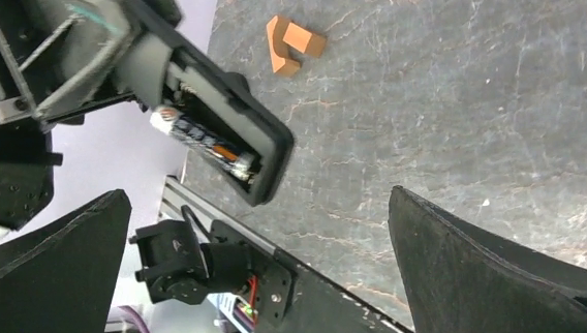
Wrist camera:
- the spot at pixel x=302, y=222 depth value: 20.5 in
- d(the spot at pixel x=380, y=274, the spot at pixel x=451, y=63): 7.9 in
- nearer to lens (the spot at pixel x=306, y=192 / the spot at pixel x=68, y=140): The spot at pixel x=306, y=192
- the spot at pixel x=451, y=63 z-depth: 15.4 in
- distance camera to the spot at pixel x=379, y=252: 17.0 in
- the spot at pixel x=380, y=274 depth estimate: 16.8 in
